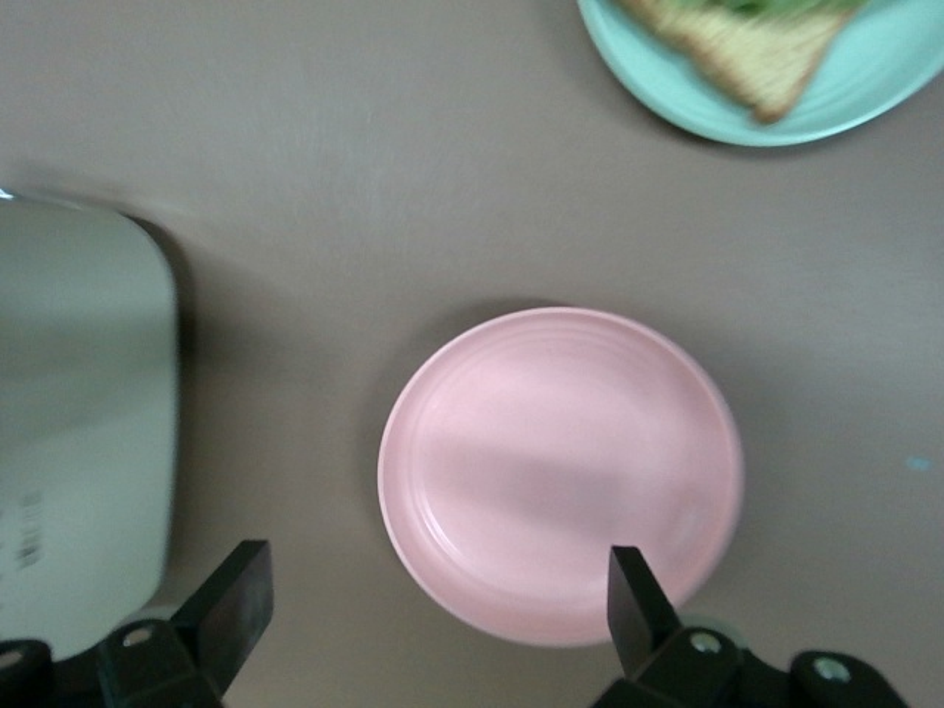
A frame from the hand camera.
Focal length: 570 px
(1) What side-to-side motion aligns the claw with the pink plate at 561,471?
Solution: right 0.060 m
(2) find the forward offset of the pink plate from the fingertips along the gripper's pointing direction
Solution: 0.172 m
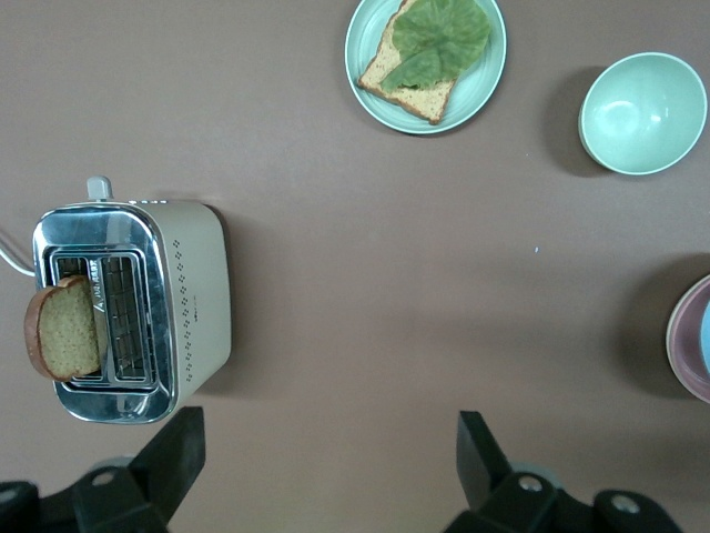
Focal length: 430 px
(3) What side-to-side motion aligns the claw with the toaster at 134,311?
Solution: left 0.249 m
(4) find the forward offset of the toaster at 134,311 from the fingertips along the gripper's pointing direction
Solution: 0.330 m
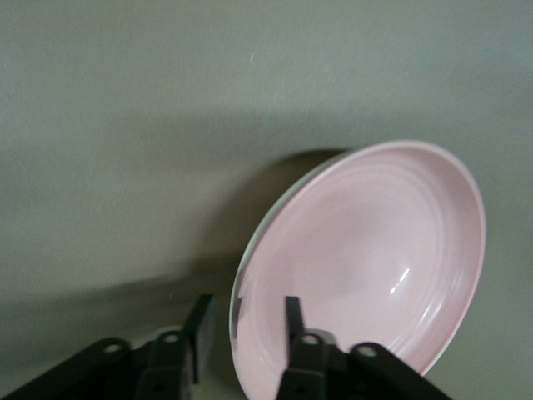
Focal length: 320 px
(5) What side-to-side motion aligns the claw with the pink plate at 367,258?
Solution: right 0.076 m
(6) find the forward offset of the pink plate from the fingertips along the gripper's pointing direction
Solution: 0.054 m
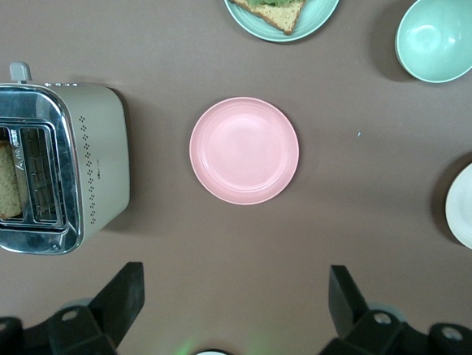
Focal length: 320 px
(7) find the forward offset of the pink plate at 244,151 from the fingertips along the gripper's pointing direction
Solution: 0.431 m
